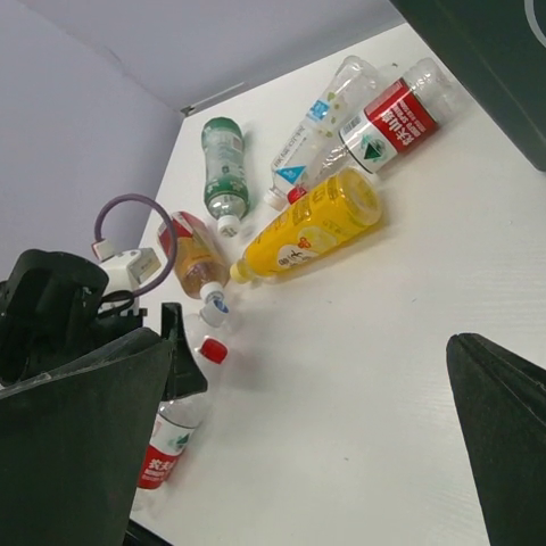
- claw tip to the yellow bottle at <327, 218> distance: 37.8 centimetres
